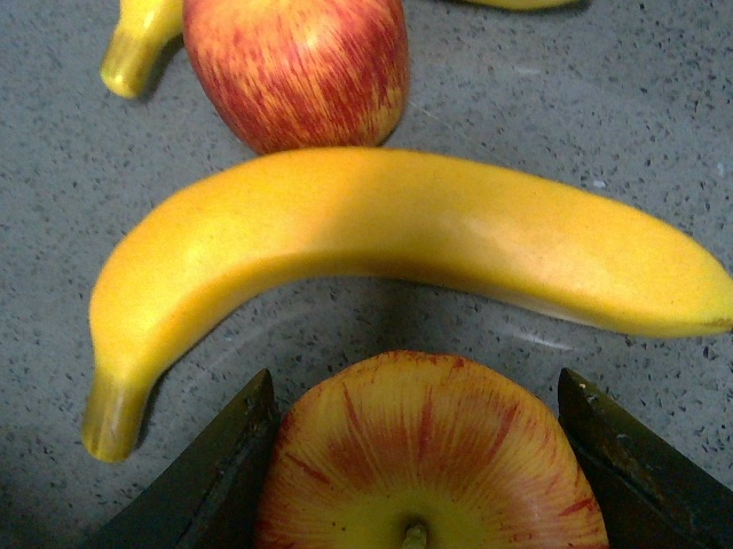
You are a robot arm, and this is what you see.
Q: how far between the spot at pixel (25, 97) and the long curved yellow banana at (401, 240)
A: Around 7.6 inches
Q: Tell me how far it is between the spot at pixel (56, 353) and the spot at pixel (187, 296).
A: Around 2.8 inches
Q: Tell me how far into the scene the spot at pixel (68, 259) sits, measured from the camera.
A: Around 6.9 inches
